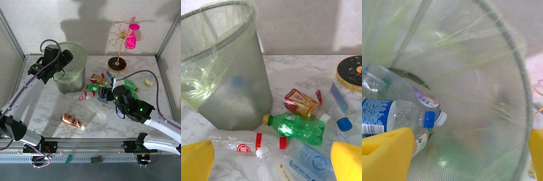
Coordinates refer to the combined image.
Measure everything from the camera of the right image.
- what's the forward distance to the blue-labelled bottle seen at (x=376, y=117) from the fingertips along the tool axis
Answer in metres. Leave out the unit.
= 0.107
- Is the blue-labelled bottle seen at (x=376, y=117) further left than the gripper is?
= Yes.
